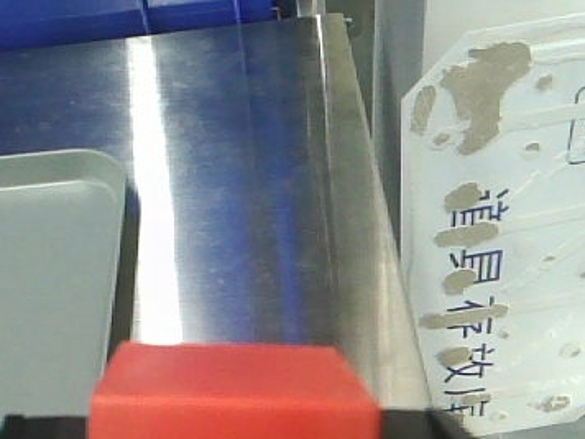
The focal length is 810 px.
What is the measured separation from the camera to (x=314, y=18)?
0.56 m

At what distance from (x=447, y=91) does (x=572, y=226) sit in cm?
24.5

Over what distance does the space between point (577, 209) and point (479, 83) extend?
0.21 meters

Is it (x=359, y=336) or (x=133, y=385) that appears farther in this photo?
(x=359, y=336)

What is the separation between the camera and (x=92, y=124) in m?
0.49

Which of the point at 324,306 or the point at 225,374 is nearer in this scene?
the point at 225,374

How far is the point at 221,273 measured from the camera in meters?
0.39

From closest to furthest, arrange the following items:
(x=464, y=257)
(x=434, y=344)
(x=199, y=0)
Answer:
(x=199, y=0) < (x=464, y=257) < (x=434, y=344)

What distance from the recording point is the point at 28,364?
0.35 metres

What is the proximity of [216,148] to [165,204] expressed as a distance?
52mm

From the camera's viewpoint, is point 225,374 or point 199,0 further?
point 199,0

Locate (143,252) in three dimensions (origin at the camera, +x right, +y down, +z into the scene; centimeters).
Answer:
(-7.4, 1.6, 40.2)

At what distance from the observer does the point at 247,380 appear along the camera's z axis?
98 mm

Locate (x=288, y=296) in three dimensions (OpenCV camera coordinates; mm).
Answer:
(-2, 36, 375)

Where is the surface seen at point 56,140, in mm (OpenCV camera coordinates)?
(-141, -47, 480)

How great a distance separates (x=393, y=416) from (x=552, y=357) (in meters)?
1.03

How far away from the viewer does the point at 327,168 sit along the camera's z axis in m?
0.44

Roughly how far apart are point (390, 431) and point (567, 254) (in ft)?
3.00

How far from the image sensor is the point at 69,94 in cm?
51.5

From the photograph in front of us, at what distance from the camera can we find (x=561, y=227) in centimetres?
94.6

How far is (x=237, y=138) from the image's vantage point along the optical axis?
467mm

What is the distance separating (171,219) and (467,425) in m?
0.85

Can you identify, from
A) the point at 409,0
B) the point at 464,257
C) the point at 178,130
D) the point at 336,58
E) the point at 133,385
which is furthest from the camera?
the point at 464,257
